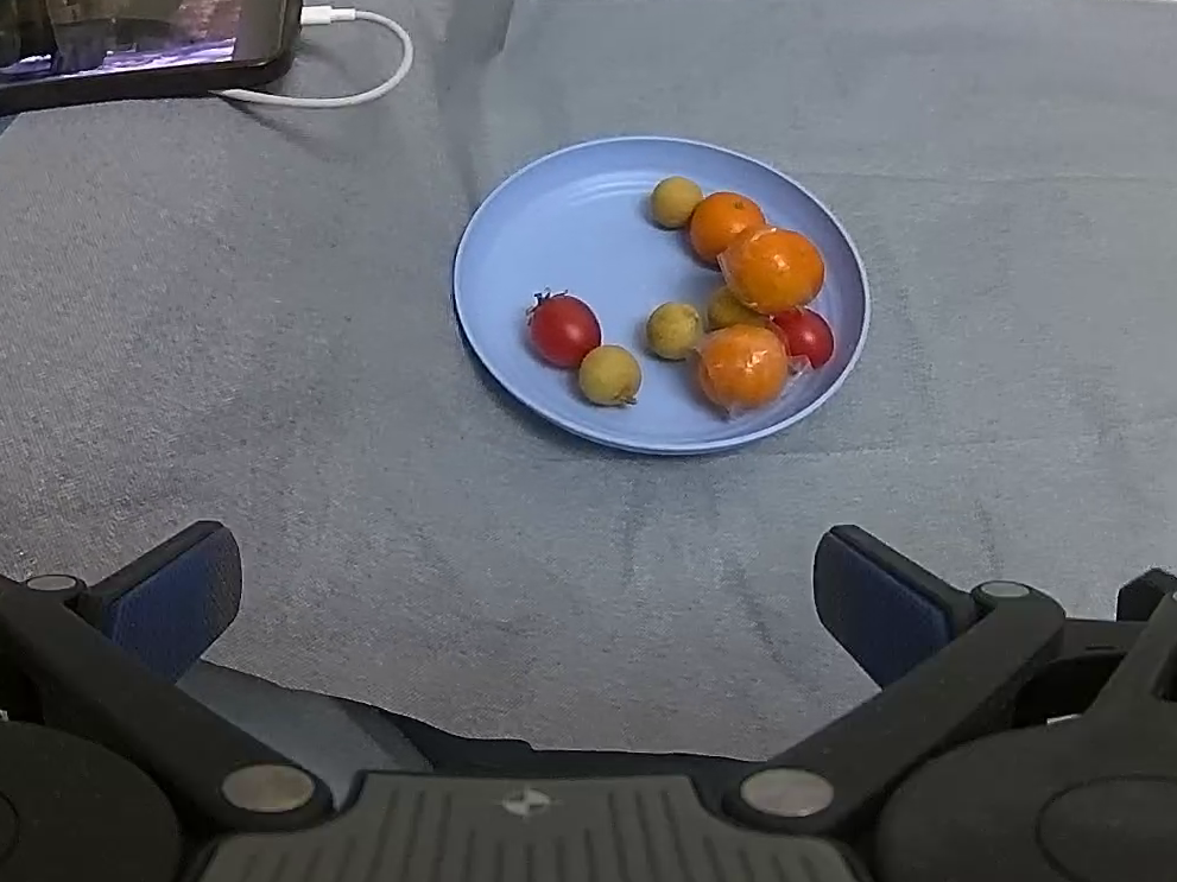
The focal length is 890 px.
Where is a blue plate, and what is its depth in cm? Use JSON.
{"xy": [568, 224], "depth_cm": 45.4}
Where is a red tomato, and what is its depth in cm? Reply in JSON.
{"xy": [561, 325], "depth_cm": 39.1}
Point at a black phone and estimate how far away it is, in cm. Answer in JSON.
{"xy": [185, 31], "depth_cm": 31.3}
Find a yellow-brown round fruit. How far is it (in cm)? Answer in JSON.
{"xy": [607, 374], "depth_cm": 37.6}
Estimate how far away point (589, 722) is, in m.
0.30
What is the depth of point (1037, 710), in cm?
8.0
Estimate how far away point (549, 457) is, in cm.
37.0
